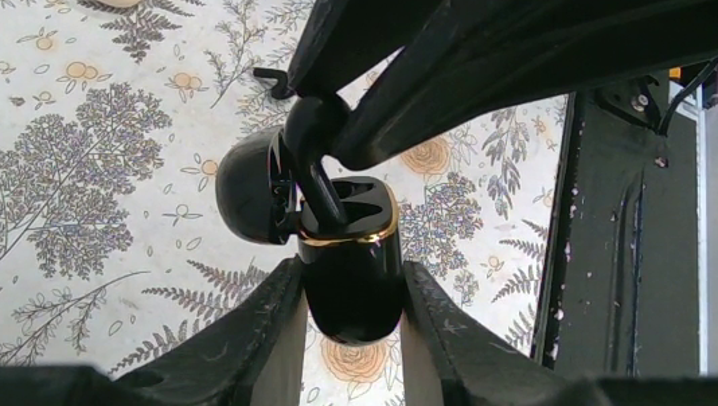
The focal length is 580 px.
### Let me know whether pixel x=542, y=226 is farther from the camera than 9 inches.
yes

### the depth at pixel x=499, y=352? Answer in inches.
around 3 inches

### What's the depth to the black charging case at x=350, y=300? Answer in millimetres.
around 123 millimetres

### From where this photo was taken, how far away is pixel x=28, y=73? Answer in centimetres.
around 33 centimetres

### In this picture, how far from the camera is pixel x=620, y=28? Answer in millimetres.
around 107 millimetres

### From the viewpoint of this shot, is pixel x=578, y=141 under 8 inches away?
no

